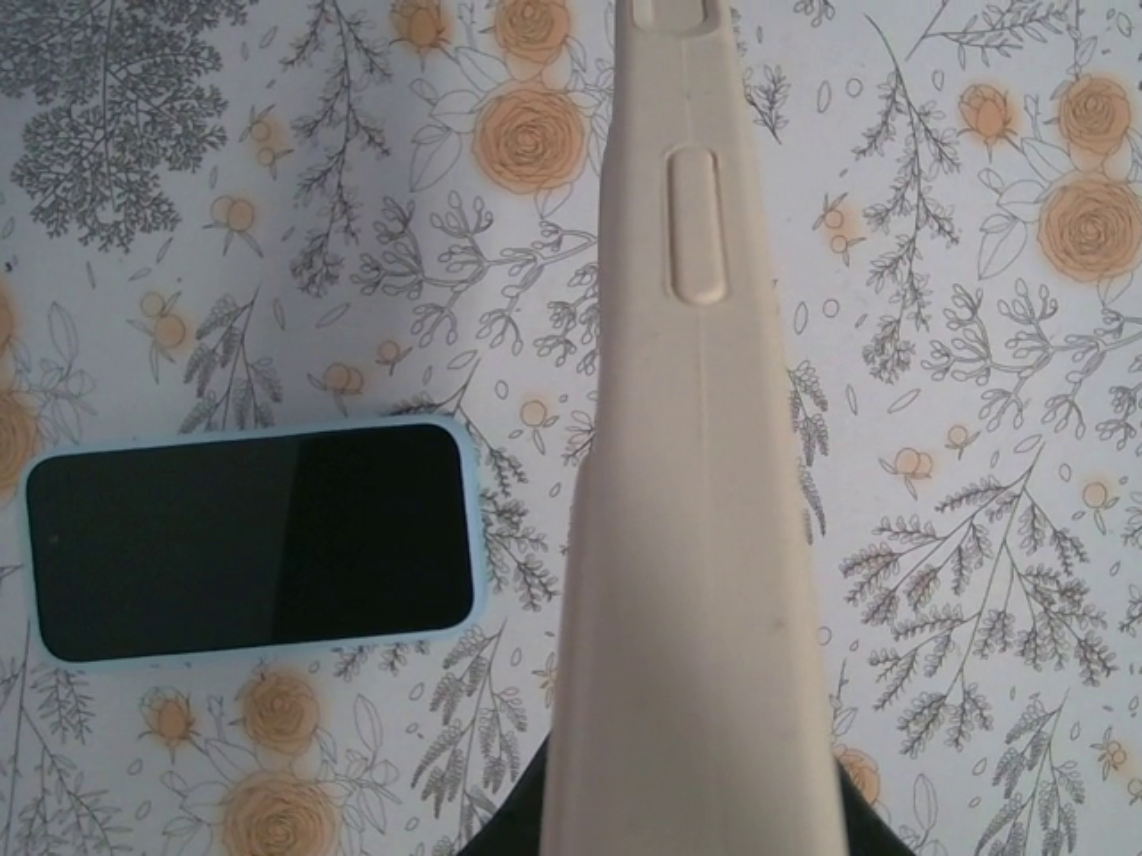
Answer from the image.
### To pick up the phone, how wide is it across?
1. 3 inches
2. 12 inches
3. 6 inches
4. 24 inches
1.

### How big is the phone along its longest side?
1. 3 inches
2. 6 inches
2.

